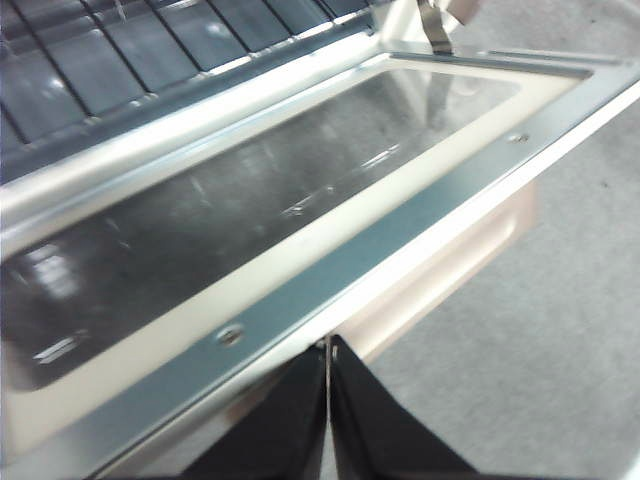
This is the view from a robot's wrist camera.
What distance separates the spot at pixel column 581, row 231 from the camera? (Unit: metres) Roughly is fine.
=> 0.33
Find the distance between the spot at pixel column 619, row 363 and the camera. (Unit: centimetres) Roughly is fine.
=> 30
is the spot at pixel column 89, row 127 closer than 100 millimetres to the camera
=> no
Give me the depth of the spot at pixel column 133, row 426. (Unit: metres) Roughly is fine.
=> 0.10
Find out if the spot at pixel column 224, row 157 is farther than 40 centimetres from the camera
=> no
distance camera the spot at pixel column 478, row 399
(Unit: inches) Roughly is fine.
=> 10
